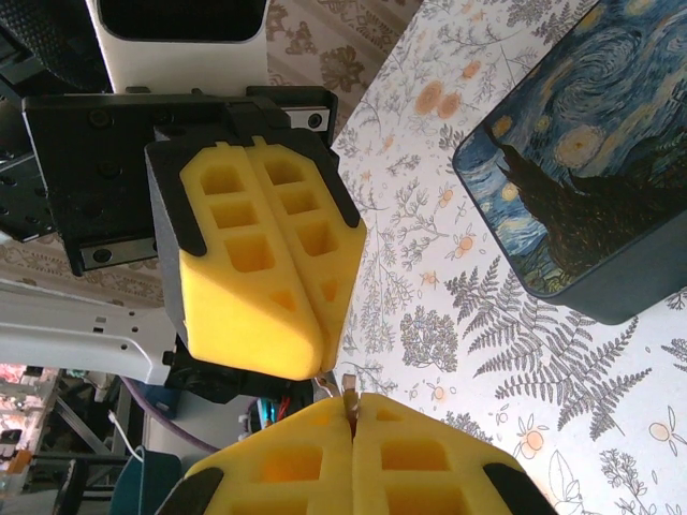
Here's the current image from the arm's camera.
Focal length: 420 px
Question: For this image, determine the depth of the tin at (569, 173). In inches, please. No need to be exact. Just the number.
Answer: 8

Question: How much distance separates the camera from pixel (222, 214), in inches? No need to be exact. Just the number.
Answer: 4

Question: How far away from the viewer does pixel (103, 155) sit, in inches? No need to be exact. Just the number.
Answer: 5

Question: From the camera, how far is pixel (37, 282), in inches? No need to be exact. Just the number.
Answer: 25

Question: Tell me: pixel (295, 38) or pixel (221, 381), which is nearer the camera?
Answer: pixel (221, 381)

